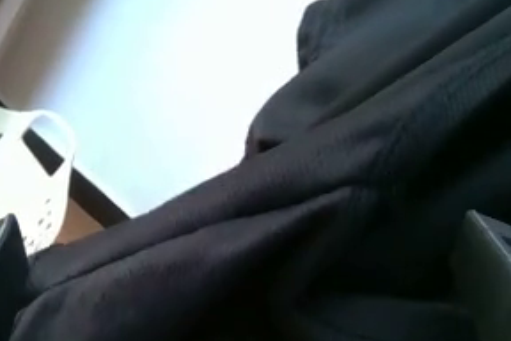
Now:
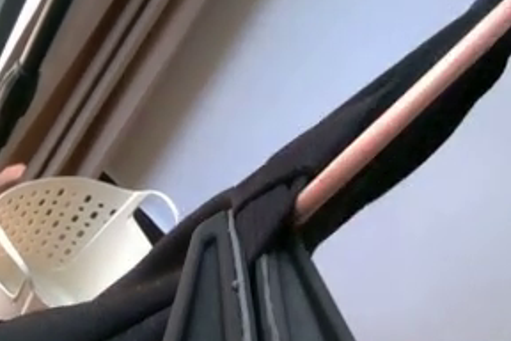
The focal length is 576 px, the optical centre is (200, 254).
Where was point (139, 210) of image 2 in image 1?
[30, 133]
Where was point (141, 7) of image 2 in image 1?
out of view
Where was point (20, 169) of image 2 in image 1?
out of view
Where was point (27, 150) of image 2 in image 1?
out of view
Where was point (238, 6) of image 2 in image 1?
out of view
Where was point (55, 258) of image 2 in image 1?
out of view
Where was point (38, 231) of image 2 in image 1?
out of view
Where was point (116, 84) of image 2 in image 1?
out of view
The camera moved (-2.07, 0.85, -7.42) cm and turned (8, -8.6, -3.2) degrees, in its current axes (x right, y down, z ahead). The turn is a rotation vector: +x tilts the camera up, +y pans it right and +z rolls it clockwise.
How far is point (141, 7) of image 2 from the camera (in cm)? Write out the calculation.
In image 1: out of view, so can't triangulate
Depth by eye ≈ 118.7 cm
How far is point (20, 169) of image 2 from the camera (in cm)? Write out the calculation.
In image 1: out of view, so can't triangulate
Depth by eye ≈ 157.7 cm
